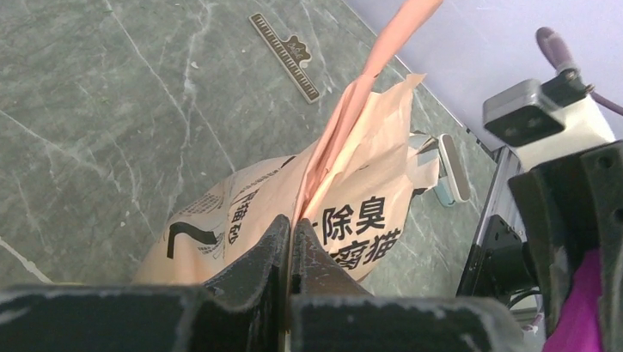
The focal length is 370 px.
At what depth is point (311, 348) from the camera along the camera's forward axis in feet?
0.10

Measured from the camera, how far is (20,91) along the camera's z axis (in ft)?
1.09

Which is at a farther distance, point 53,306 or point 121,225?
point 121,225

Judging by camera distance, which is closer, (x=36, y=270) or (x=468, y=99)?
(x=36, y=270)

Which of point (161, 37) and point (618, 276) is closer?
point (618, 276)

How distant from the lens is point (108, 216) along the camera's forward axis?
1.072 feet

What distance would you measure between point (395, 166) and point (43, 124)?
12.66 inches

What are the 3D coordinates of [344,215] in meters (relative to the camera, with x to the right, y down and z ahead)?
(0.016, 0.019, 0.177)

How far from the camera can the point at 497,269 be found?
528mm

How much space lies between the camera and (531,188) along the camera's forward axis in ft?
0.84

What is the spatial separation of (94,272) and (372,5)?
2.074 feet

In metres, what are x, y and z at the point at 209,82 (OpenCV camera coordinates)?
(-0.121, -0.111, 0.441)

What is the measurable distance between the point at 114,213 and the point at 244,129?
171 mm

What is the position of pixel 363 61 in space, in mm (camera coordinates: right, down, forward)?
(87, -190, 616)

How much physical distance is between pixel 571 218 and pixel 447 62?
508 mm

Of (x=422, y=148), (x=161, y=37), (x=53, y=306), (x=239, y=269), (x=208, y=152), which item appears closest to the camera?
(x=53, y=306)

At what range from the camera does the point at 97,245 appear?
313mm

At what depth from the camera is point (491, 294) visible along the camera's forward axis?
0.52m

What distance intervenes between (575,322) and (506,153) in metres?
0.59

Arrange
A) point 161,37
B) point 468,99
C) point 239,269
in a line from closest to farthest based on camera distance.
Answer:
1. point 239,269
2. point 161,37
3. point 468,99

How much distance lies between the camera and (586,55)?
57.5 centimetres

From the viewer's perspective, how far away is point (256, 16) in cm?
52.5

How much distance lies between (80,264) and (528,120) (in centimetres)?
36.2
